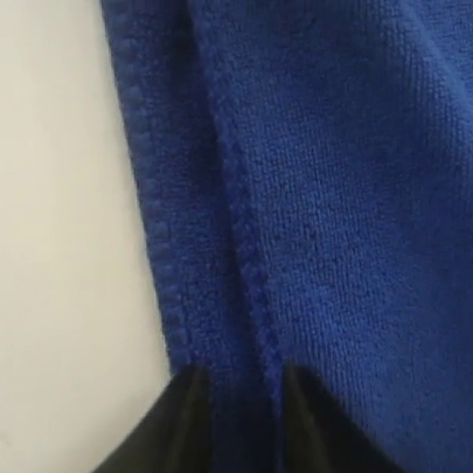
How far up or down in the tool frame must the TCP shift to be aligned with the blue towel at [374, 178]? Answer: 4.2 cm up.
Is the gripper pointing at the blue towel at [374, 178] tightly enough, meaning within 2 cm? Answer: Nope.
